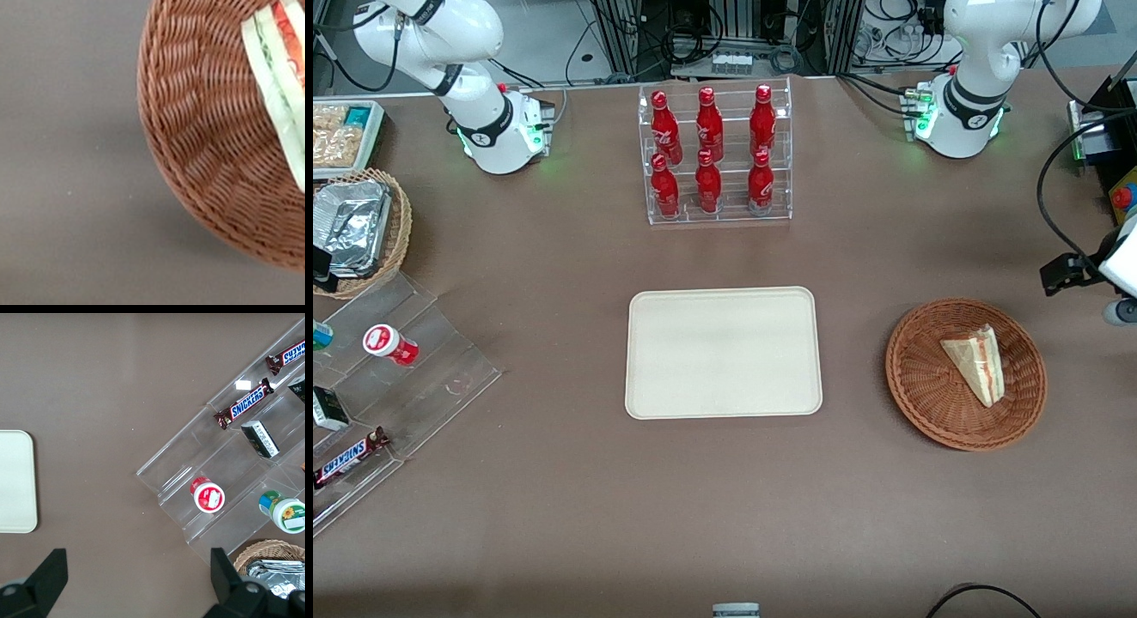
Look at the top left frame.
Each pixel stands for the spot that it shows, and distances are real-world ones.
Give me the direct distance from the spot at pixel (164, 2) to the spot at pixel (167, 170).
Answer: 4.9 inches.
Give me the direct distance from the spot at pixel (134, 175) to the spot at pixel (138, 87).
Answer: 4.0 inches.
Give me the direct distance from the spot at pixel (200, 268) to the spot at pixel (60, 266).
Answer: 5.0 inches.
Which of these is closer to the viewer: the spot at pixel (60, 266) or the spot at pixel (138, 87)?
Answer: The spot at pixel (138, 87).
Check whether the distance from the camera to the spot at pixel (268, 290) exceeds 46 inches.
Answer: No.
What's the range from the camera to the spot at pixel (167, 170)?
Answer: 17.4 inches.
depth from camera for the spot at pixel (200, 268)
Answer: 20.2 inches.
Range to the spot at pixel (164, 2)?
Answer: 16.0 inches.
